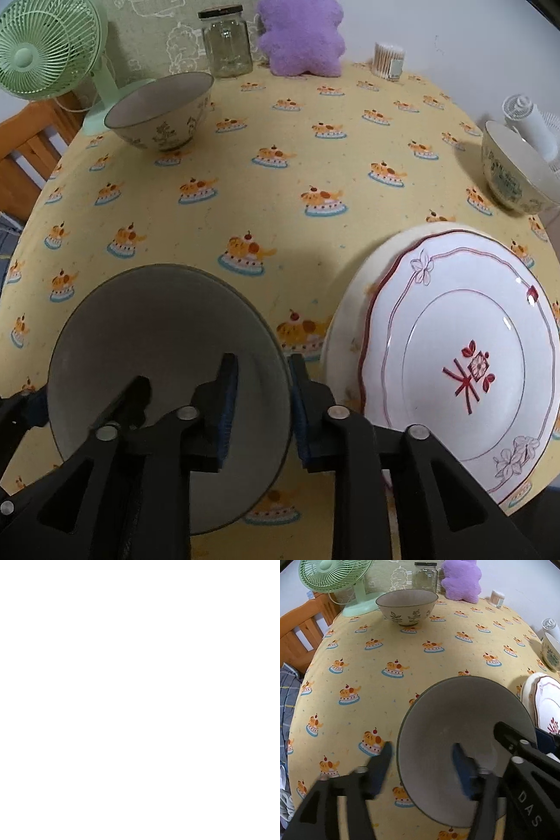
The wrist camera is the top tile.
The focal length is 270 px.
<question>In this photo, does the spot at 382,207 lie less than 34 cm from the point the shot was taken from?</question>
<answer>yes</answer>
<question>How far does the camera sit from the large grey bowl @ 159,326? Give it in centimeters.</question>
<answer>12.9 cm</answer>
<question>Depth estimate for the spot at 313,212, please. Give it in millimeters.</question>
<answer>217 mm</answer>
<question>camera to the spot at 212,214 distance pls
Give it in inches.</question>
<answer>8.6 in</answer>
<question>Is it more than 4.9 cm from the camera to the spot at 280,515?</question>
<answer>yes</answer>
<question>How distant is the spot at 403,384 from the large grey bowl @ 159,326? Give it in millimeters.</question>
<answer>139 mm</answer>
